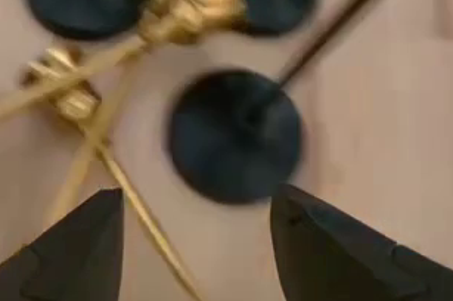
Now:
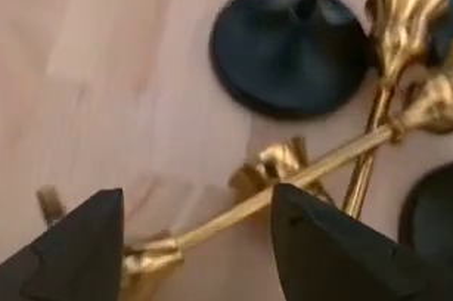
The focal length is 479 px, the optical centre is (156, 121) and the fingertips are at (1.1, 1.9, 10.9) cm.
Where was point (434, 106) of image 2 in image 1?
[179, 24]
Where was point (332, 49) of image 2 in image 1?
out of view
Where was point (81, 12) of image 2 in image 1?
out of view
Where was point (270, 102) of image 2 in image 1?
[68, 26]
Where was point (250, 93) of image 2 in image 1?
[52, 19]
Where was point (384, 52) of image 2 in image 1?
out of view
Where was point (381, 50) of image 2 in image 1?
out of view
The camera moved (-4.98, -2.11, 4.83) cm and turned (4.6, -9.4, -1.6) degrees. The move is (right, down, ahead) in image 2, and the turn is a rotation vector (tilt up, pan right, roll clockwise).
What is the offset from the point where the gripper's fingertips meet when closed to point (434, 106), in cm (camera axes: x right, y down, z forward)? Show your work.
Same point in image 1: (179, 24)
Lens distortion: small
With the camera's turn undone = (179, 24) rotated by (-4.6, 9.4, 1.6) degrees = (261, 64)
Disparity in x = 261 - 434 = -173 px
Pixels from centre = 261 - 156 = 105 px
Depth = (focal length · move right - pixels from centre · move ahead) / disparity = (479 · (-4.98) - 105 · 4.83) / (-173) = (-2385.42 - 507.15) / (-173) = -2892.57 / (-173) = 16.7 cm
Right of the camera = (x - centre x) · depth / focal length = (434 - 156) · 16.7 / 479 = 9.7 cm
Down from the camera = (y - centre y) · depth / focal length = (106 - 121) · 16.7 / 479 = -0.5 cm
From the fingertips = (right, down, depth) - fingertips = (9.7, -0.5, 16.7) - (1.1, 1.9, 10.9) = (8.6, -2.4, 5.8) cm
Would closing now pinch that exact spot? no
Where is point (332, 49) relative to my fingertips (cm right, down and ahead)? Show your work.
Same point in image 1: out of view, so can't triangulate
Depth ≈ 19.8 cm
Right of the camera = (x - centre x) · depth / focal length = (332 - 156) · 19.8 / 479 = 7.3 cm
Down from the camera = (y - centre y) · depth / focal length = (49 - 121) · 19.8 / 479 = -3.0 cm
From the fingertips = (right, down, depth) - fingertips = (7.3, -3.0, 19.8) - (1.1, 1.9, 10.9) = (6.2, -4.9, 8.9) cm
Would closing now pinch that exact spot? no
